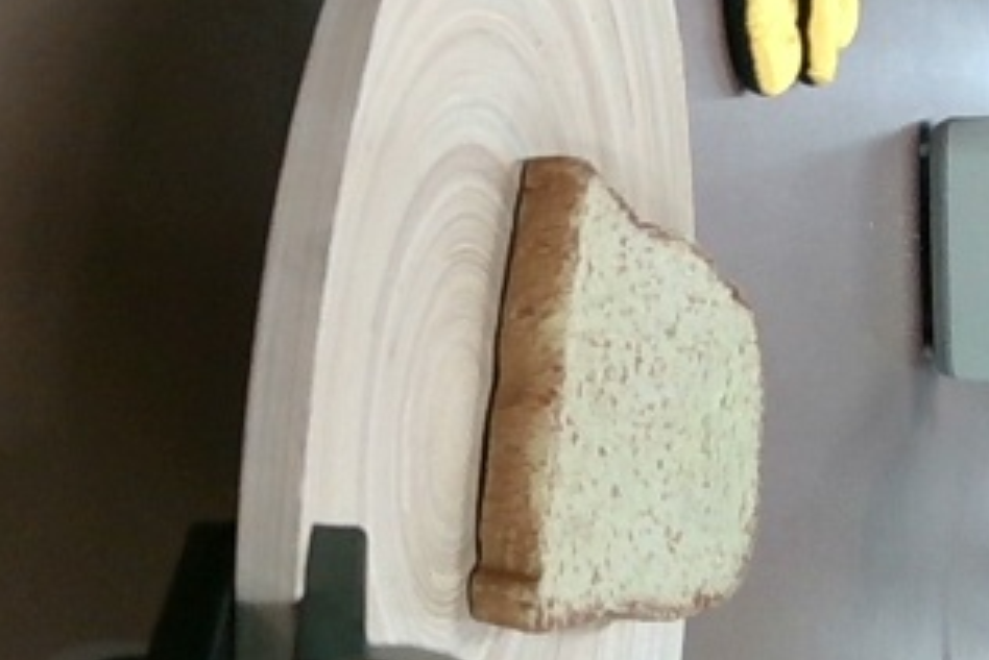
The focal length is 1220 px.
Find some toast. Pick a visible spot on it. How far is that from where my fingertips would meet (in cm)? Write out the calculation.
Where the fingertips would meet: at (271, 644), depth ≈ 16.4 cm
Toast: at (636, 436), depth ≈ 31.6 cm
Forward = object depth - fingertip depth = 31.6 - 16.4 = 15.2 cm
Right of the fingertips ≈ 8.6 cm
Down from the fingertips ≈ 0.3 cm
Total distance = √(forward² + right² + down²) = √(15.2² + 8.6² + 0.3²) = 17.5 cm
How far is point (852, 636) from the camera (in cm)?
83.8
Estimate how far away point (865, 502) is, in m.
0.88
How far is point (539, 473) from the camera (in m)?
0.28
